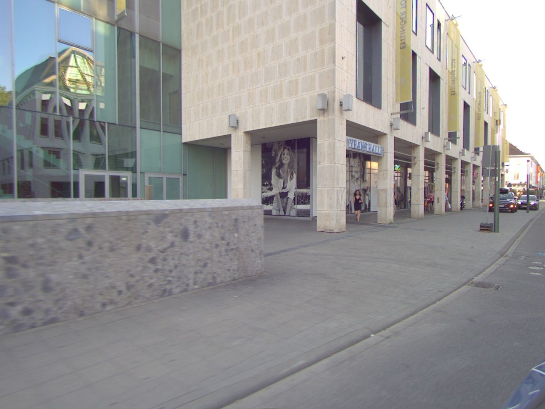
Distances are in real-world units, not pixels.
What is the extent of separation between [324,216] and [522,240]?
662 cm

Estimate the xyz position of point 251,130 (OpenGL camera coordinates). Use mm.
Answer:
(-978, 3367, -15889)

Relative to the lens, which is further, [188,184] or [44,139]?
[44,139]

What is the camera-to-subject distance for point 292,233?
12064mm

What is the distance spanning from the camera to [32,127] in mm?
37801

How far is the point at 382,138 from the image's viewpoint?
16503 millimetres

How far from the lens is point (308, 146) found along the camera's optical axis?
56.8ft

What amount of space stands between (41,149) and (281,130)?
33949 millimetres

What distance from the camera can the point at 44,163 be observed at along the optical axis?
3771 centimetres

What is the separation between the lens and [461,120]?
2746 cm

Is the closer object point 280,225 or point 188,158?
point 280,225

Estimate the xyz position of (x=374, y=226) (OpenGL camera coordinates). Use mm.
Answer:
(4358, -889, -14452)

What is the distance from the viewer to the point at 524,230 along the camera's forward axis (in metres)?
13.8

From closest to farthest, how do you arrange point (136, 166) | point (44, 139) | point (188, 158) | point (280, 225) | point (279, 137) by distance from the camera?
point (280, 225)
point (136, 166)
point (279, 137)
point (188, 158)
point (44, 139)

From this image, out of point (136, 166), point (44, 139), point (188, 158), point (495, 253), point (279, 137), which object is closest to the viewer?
point (495, 253)

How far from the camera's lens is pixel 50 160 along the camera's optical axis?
3802 centimetres

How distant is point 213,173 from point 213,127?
4.09 metres

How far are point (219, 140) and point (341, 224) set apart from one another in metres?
9.13

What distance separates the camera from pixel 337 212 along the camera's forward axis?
12.7 meters

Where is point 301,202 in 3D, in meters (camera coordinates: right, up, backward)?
(1.52, 0.09, -17.73)

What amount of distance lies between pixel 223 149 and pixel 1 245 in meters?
18.1

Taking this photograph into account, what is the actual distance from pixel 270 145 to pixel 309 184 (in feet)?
11.4

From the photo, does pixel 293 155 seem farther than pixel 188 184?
No
